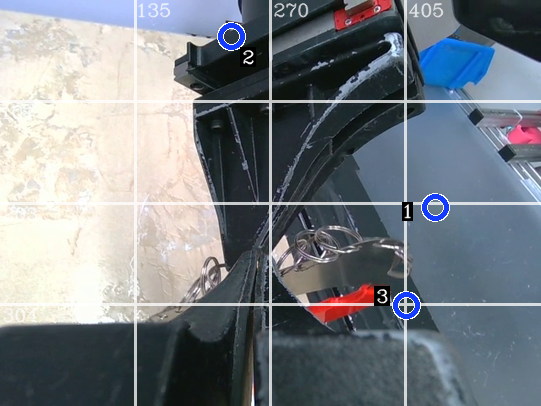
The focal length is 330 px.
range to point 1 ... 531 mm.
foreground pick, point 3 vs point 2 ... Point 2.
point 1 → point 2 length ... 486 mm.
